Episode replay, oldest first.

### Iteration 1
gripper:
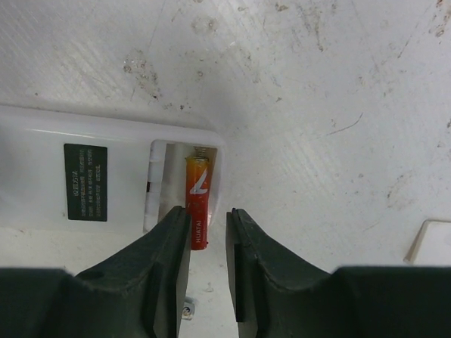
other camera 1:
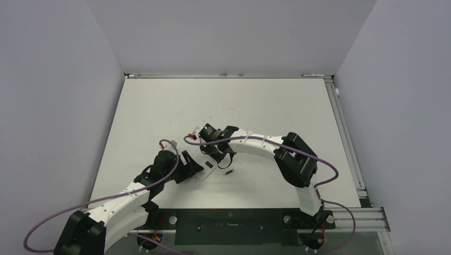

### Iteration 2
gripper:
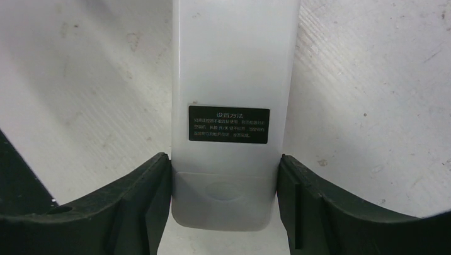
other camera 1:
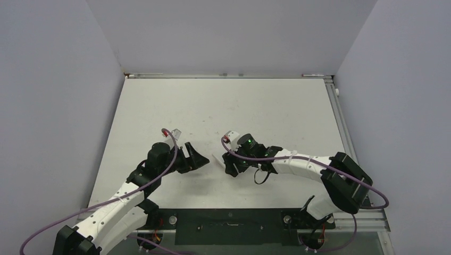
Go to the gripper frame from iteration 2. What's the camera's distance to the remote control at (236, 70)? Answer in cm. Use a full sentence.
From where the picture was taken, the remote control at (236, 70) is about 12.1 cm away.
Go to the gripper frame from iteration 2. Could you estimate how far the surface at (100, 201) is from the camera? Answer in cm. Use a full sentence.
The surface at (100, 201) sits 8.3 cm from the camera.
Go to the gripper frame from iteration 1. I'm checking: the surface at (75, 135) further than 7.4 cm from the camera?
yes
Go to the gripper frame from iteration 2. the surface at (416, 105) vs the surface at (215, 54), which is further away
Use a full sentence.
Of the surface at (416, 105) and the surface at (215, 54), the one with the larger depth is the surface at (416, 105).
